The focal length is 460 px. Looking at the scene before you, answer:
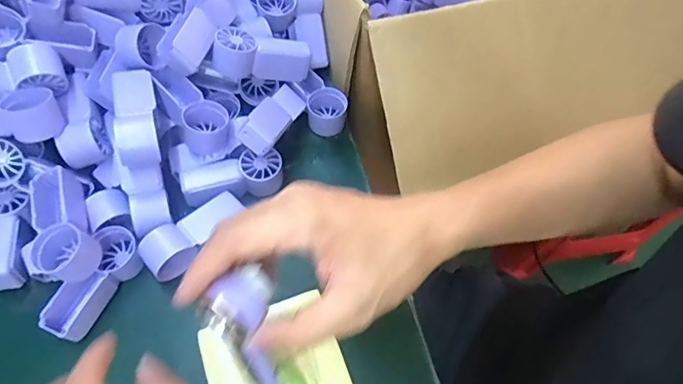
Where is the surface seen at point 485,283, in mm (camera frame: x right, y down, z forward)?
(148, 94, 479)

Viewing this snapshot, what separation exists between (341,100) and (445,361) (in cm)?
28.3

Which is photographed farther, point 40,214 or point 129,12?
point 129,12

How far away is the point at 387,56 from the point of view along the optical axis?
1.320 feet

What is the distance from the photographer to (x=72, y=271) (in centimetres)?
37.1

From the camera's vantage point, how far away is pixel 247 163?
1.394 ft

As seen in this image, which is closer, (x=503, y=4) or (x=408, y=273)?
(x=408, y=273)

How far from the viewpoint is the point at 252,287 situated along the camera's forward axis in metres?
0.27

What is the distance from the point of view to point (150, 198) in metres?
0.40

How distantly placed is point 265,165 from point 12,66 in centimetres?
22.5

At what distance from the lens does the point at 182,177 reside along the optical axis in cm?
42.1

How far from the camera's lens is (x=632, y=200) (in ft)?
1.12

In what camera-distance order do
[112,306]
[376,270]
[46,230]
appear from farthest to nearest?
1. [112,306]
2. [46,230]
3. [376,270]

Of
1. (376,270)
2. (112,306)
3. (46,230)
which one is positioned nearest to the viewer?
(376,270)

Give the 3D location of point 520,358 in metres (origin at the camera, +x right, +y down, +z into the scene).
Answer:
(0.171, 0.158, 0.441)

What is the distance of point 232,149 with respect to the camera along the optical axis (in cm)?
43.3

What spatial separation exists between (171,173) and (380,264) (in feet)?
0.84

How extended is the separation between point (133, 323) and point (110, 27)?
0.890ft

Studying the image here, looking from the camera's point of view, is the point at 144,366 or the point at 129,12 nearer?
the point at 144,366

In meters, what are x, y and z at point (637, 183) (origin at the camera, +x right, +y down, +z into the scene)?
(0.211, -0.006, 0.330)

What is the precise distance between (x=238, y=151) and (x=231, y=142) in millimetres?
11

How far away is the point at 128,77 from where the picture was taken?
404 mm

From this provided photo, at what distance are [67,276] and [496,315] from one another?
388 mm
